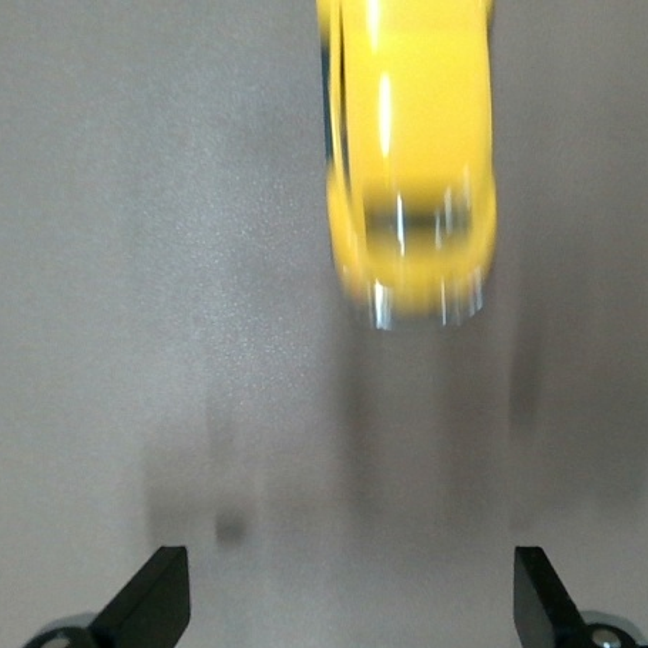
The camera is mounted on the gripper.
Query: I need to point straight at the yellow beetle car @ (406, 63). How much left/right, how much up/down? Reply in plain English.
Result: 1.4 centimetres to the right and 12.7 centimetres up in the end effector's frame.
